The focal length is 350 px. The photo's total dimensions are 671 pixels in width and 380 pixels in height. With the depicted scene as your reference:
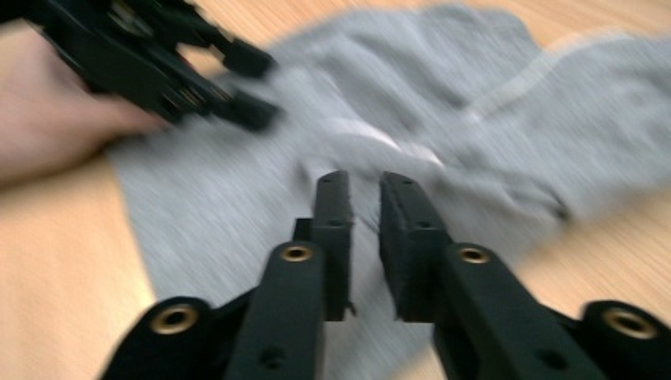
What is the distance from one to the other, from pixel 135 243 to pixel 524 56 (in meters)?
0.301

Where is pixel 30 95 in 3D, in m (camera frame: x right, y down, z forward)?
(-0.175, -0.054, 0.196)

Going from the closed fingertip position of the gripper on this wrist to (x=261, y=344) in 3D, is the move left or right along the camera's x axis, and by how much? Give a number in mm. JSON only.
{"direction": "left", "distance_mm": 20}

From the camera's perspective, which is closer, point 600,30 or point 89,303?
point 89,303

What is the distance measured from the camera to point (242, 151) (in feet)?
0.759

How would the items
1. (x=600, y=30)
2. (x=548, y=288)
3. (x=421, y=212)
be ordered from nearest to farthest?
(x=421, y=212), (x=548, y=288), (x=600, y=30)

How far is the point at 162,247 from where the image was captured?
0.639 ft

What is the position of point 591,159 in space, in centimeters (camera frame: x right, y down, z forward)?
(15.5, -1.8, 20.6)

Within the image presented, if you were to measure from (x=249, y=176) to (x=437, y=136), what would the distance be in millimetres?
124

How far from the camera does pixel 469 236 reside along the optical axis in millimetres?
190

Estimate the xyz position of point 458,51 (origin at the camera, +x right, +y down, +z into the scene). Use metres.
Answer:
(0.096, -0.108, 0.268)

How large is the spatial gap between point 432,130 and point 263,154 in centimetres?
11.3

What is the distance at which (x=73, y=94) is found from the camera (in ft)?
0.662

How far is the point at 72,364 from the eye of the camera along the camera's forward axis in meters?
0.163

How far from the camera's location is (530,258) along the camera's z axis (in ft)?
0.602

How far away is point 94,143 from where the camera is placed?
228mm

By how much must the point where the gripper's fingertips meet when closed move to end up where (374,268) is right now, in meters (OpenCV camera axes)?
(0.011, 0.033, 0.062)

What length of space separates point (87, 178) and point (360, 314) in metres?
0.197

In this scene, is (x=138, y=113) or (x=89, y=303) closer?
(x=89, y=303)

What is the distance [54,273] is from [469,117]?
26.7 cm

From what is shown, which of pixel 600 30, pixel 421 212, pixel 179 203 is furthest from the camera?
pixel 600 30

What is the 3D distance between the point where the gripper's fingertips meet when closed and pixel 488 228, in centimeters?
10.9

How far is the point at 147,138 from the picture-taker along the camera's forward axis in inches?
9.50

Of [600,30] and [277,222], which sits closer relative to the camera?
[277,222]

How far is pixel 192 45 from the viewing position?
9.49 inches

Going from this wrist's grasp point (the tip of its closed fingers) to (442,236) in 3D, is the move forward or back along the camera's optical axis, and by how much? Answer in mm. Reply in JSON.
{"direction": "back", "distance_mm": 34}

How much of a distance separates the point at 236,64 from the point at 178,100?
3.38 inches
